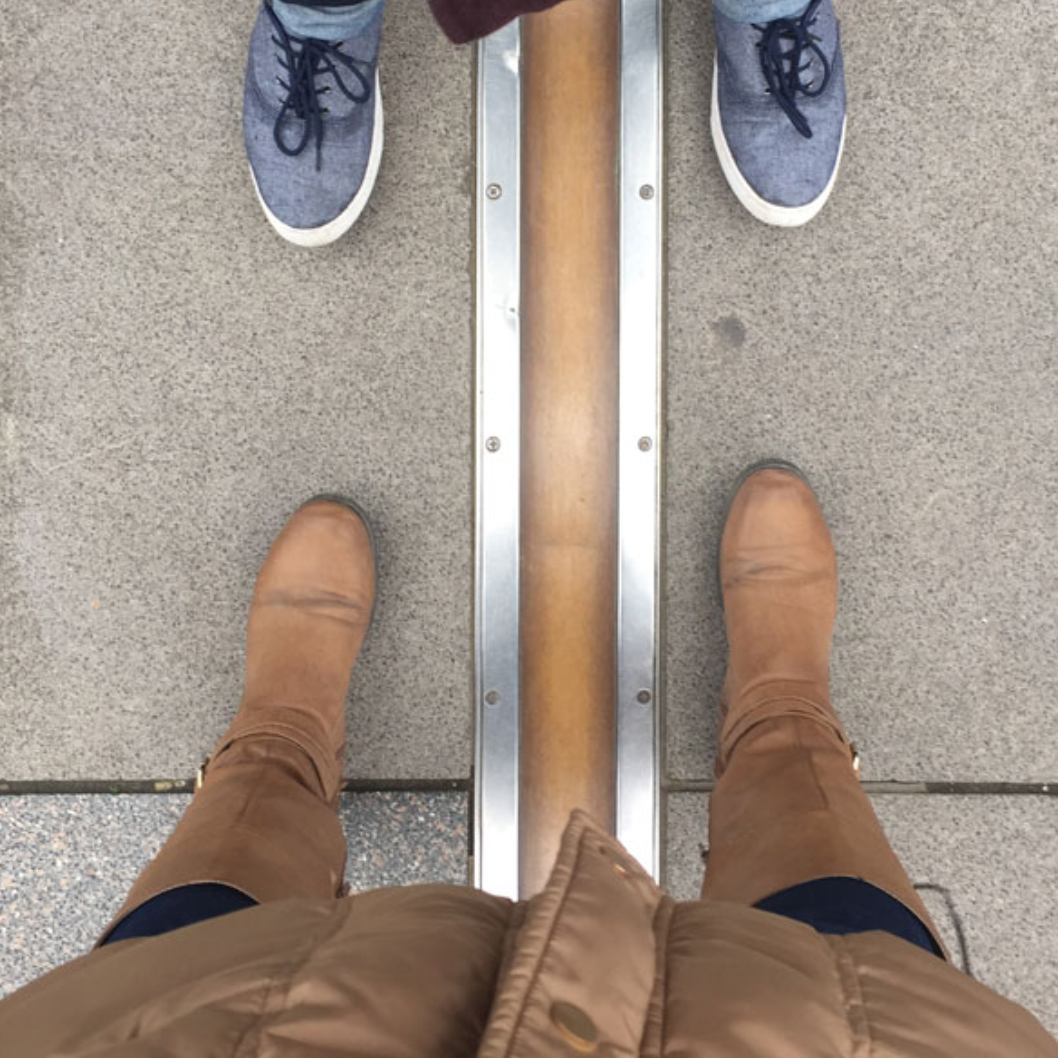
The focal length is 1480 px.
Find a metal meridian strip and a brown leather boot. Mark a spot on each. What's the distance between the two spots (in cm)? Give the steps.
Metal meridian strip: pixel (638, 408), depth ≈ 115.1 cm
Brown leather boot: pixel (787, 712), depth ≈ 106.8 cm
Offset in the image plane ≈ 24.0 cm
Depth offset = 115.1 - 106.8 = 8.3 cm
Distance = √(offset in the image plane² + depth offset²) = √(24.0² + 8.3²) = 25.4 cm
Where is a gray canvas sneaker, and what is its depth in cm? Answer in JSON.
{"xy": [781, 111], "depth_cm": 110.9}
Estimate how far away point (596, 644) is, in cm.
115.7
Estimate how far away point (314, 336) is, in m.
1.152
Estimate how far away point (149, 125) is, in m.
1.158
